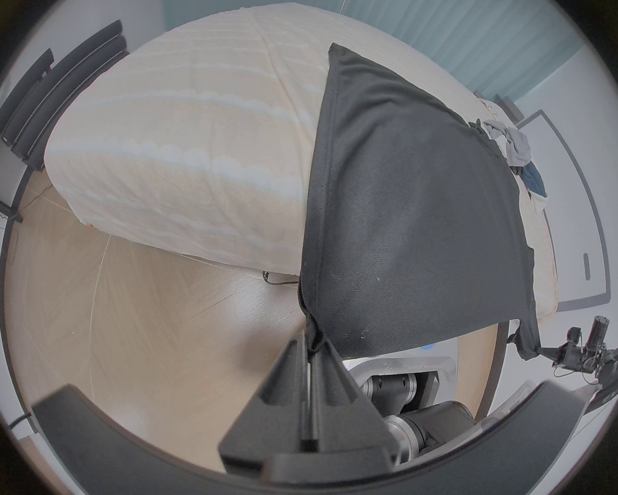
<question>Please compute the straight-line distance between the surface at x=245, y=295 and the surface at x=276, y=285. (in centimetres) Tell me briefly.</question>
<answer>Roughly 10.0cm in a straight line.</answer>
<question>Which one is closer to the lens, the surface at x=270, y=154 or the surface at x=245, y=295, in this image? Answer in a sentence.</question>
<answer>The surface at x=270, y=154 is closer to the camera.</answer>
<question>distance from camera to the surface at x=276, y=285 in centimetres? Tell me briefly.</question>
<answer>52.3cm from the camera.</answer>
<question>Please give distance of the surface at x=271, y=301 from the surface at x=270, y=154. (in centimetres) Tell me briefly.</question>
<answer>Approximately 45.3cm.</answer>
<question>Compute the depth of the surface at x=161, y=295 in camera coordinates. (in centimetres) Tell me briefly.</question>
<answer>Looks like 41.5cm.</answer>
<question>Find the depth of the surface at x=181, y=121. (in centimetres) Tell me briefly.</question>
<answer>About 11.3cm from the camera.</answer>
